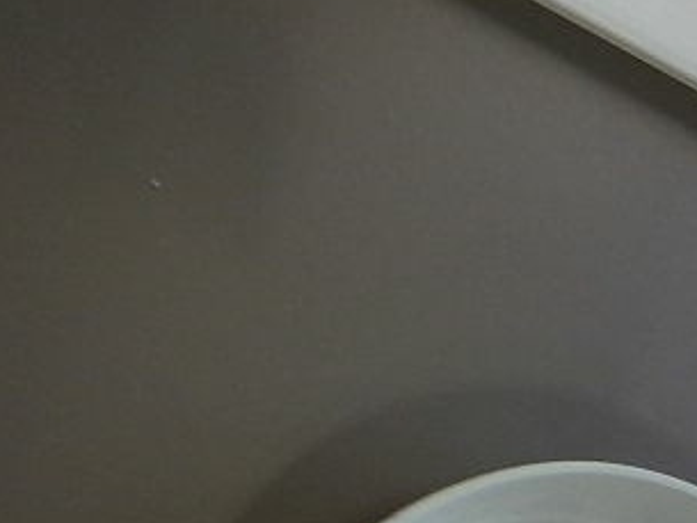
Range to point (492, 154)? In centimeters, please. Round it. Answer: About 31 centimeters from the camera.
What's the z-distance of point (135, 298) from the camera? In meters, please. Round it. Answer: That's 0.28 meters.
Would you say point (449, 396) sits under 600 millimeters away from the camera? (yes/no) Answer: Yes.
